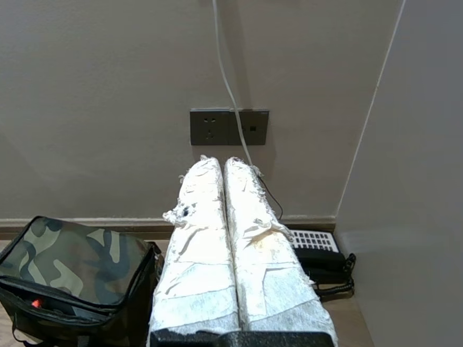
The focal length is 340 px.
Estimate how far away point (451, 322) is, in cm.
51.5
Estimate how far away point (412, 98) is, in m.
0.604
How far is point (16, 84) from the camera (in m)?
0.734
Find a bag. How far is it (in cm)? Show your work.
Pixel: (72, 260)
Edges: (57, 345), (84, 225)
Span in pixels = √((84 − 57)² + (345 − 225)²) = 123 px
Physical span ≈ 26.5 cm
Depth = focal length × physical span / span in pixels = 340 × 26.5 / 123 = 73.3 cm
